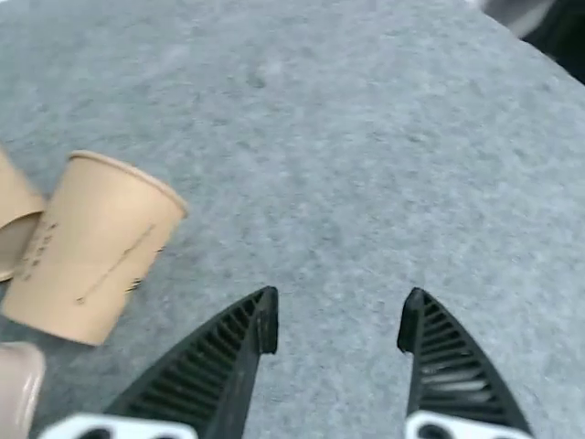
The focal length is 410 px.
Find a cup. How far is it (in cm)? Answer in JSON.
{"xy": [92, 246], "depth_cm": 19.7}
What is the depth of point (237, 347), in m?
0.104
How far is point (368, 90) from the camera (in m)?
0.331
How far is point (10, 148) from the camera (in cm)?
29.0
